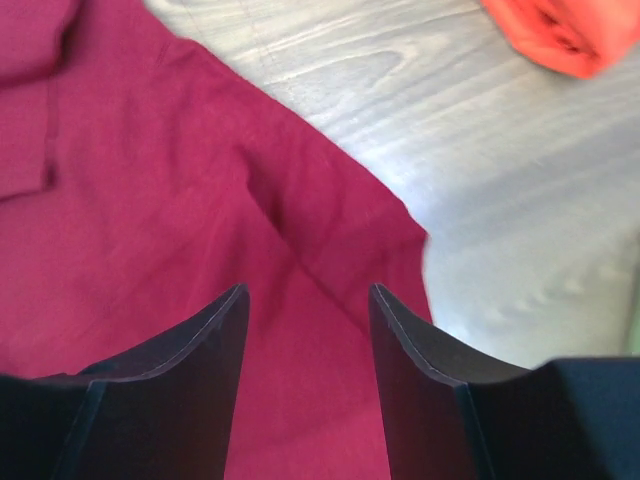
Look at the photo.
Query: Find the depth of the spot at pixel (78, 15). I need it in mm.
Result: 216 millimetres.
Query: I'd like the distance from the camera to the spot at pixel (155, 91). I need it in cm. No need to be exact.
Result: 22 centimetres.
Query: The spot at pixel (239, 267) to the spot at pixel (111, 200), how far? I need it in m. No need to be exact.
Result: 0.08 metres.
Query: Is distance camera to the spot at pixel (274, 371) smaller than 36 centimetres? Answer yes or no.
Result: Yes.
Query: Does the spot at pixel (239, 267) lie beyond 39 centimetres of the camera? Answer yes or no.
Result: No.
